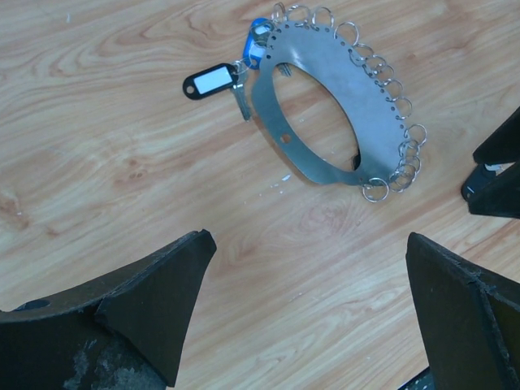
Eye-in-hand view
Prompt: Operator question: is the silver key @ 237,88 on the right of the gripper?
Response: No

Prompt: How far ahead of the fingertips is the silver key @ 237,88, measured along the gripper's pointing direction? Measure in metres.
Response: Around 0.185 m

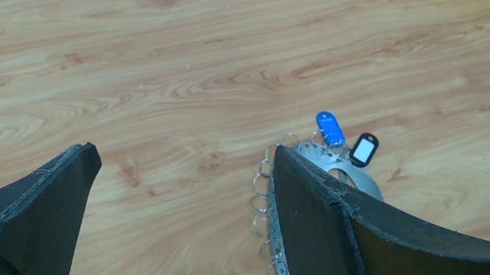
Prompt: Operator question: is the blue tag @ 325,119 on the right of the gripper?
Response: Yes

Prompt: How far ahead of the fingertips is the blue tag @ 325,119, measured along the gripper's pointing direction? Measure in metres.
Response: Around 0.199 m

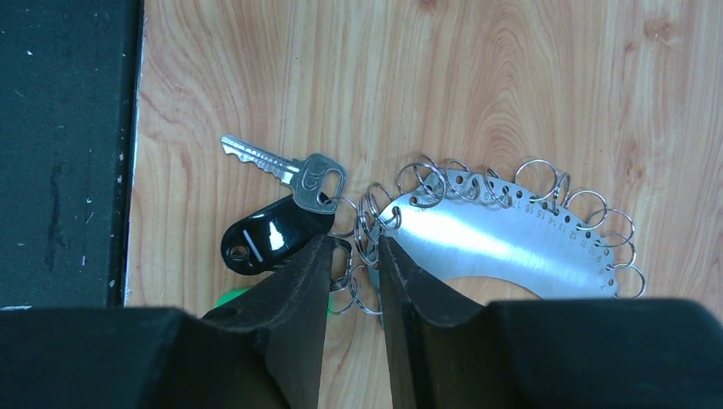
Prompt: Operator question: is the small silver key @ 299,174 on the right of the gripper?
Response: No

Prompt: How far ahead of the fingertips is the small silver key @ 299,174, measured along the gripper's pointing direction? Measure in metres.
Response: Around 0.024 m

